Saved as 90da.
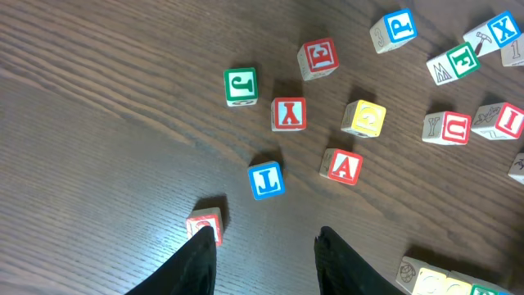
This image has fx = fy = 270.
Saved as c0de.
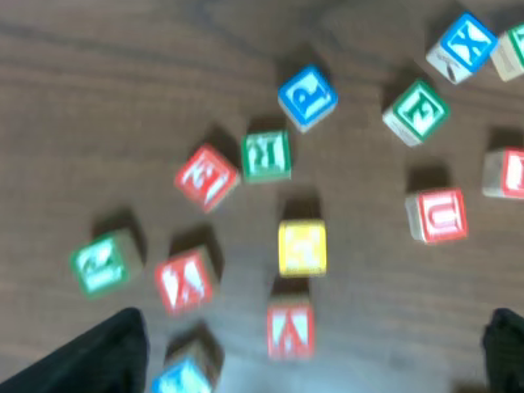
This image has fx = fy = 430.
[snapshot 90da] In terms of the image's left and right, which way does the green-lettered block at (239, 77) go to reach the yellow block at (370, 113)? right
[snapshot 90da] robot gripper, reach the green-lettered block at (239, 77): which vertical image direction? up
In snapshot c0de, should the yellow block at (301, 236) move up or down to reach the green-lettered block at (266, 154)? up
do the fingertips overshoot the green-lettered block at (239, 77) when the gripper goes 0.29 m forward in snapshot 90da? yes
